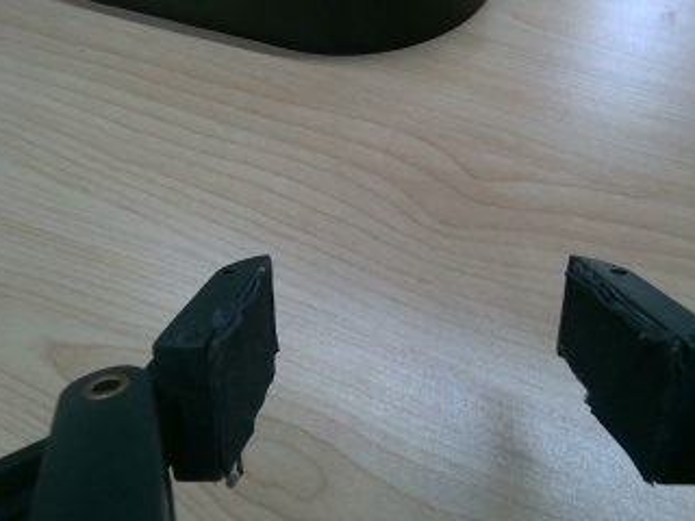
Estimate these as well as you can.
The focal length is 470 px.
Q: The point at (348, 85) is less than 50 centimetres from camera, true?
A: yes
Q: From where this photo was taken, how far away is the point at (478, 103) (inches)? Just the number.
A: 7.9
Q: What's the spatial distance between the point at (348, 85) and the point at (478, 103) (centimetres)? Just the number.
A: 5.9
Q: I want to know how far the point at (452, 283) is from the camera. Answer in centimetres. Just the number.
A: 15.6
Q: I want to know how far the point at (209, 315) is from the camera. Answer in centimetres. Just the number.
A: 7.7
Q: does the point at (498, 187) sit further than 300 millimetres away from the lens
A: no
